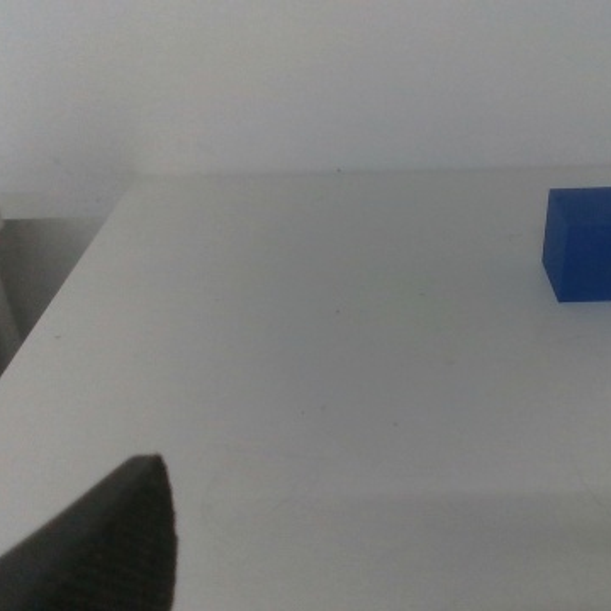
Sideways move to line up with the blue cube, please. Use a full sentence. Answer: Compared with the fingertips, the blue cube sits off to the side by 118 mm to the right.
how far ahead along the gripper direction is the blue cube
Use a full sentence. Answer: Along the gripper's pointing direction, the blue cube lies ahead of the fingertips by 325 mm.
